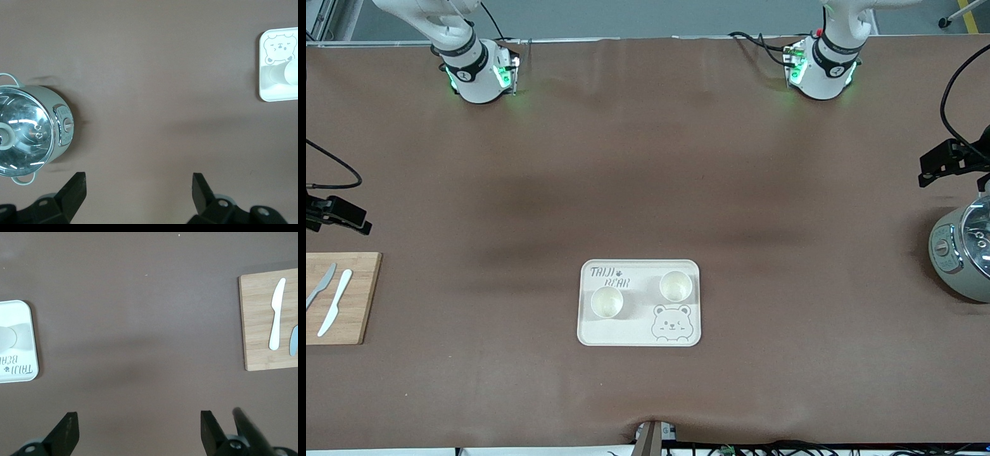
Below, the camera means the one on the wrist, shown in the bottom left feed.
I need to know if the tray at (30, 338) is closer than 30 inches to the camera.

yes

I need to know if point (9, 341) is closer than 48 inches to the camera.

yes

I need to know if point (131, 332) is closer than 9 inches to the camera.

no

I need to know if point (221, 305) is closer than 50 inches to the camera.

yes

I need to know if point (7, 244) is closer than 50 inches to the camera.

yes

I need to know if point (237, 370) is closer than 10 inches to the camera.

no

